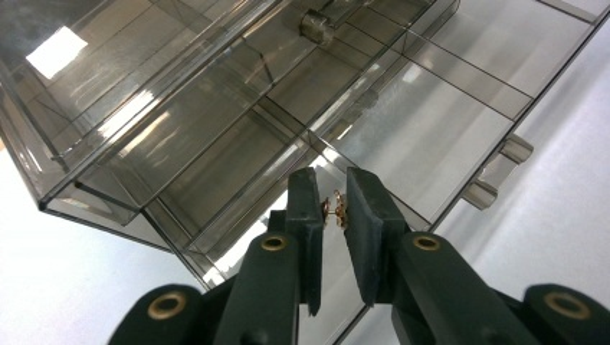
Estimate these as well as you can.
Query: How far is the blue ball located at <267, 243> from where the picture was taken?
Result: I don't see any blue ball in this image.
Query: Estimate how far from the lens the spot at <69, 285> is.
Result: 0.190 m
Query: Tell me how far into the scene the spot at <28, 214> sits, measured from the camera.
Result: 0.219 m
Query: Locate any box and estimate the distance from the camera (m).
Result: <317, 154>, 0.194 m
